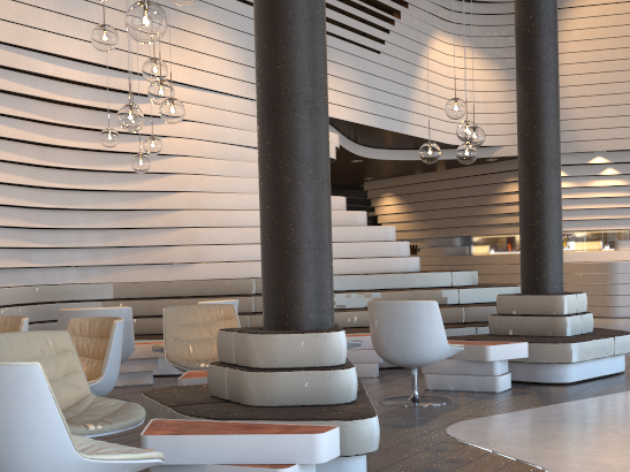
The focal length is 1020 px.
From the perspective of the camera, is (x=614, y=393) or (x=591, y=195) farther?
(x=591, y=195)

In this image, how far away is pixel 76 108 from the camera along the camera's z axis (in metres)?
9.18

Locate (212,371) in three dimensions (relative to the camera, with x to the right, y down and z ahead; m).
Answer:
(-0.54, 0.72, 5.33)

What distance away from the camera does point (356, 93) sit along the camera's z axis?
13640 millimetres

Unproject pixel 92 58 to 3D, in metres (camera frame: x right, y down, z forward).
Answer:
(-1.98, -1.58, 9.05)

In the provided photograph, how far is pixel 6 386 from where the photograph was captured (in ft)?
10.7

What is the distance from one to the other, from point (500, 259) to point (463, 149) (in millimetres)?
10824

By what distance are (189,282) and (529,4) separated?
418 cm

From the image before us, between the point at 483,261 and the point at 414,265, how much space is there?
7820mm

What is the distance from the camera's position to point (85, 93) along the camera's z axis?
9153mm

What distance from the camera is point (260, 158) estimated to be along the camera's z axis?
5254 mm

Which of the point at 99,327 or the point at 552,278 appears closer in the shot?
the point at 99,327

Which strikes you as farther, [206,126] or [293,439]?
[206,126]

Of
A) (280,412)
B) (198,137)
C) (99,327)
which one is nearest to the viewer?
(280,412)

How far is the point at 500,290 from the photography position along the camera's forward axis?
10977 millimetres

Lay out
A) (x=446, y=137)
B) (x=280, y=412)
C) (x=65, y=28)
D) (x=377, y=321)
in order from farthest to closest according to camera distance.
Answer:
1. (x=446, y=137)
2. (x=65, y=28)
3. (x=377, y=321)
4. (x=280, y=412)

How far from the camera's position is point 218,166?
34.9 feet

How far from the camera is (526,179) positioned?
9.08m

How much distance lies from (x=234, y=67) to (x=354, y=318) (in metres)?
3.06

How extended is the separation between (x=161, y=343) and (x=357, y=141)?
7.42 meters

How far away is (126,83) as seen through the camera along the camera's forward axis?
9.51 meters

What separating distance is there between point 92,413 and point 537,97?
5628 mm

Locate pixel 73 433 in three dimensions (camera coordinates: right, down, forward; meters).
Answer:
(-1.03, 0.84, 4.27)
